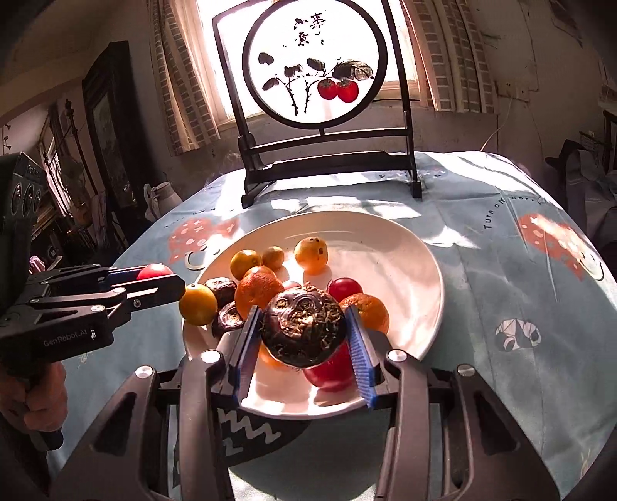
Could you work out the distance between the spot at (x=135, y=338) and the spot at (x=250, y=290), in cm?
20.6cm.
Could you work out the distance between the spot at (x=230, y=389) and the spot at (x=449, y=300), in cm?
21.0cm.
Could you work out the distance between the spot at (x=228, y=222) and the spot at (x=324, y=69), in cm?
34.5cm.
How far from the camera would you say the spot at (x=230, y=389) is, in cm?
6.6cm.
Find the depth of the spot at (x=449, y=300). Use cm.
19.7cm.
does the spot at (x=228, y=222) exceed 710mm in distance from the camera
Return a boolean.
False
